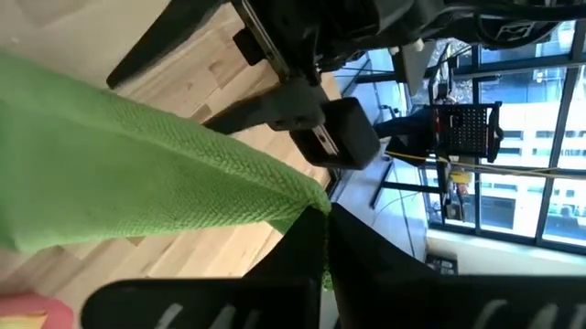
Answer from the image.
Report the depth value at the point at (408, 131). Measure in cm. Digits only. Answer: 263.7
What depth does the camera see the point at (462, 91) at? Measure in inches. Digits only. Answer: 139.1
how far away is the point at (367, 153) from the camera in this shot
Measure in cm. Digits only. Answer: 18.7
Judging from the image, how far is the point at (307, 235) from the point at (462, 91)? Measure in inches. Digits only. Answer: 160.8
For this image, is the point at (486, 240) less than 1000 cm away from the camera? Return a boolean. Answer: true
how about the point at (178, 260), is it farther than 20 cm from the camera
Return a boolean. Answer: true
